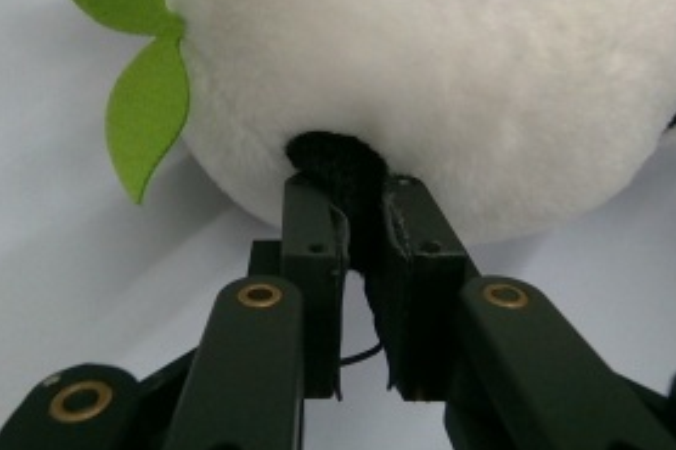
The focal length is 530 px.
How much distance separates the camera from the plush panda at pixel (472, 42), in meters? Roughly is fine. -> 0.11 m
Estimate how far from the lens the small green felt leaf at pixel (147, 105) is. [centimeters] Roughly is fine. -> 11 cm
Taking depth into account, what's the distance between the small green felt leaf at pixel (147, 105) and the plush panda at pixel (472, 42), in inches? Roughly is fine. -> 3 in
